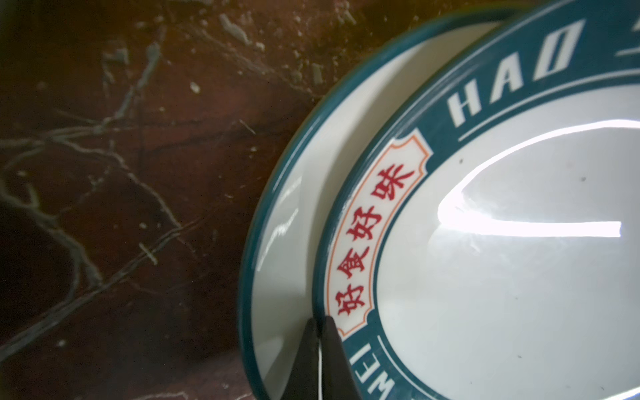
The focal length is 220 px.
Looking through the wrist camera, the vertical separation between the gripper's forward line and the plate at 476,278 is 11 mm up.
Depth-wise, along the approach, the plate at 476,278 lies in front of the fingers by 15 mm.
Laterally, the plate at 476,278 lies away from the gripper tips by 73 mm right.
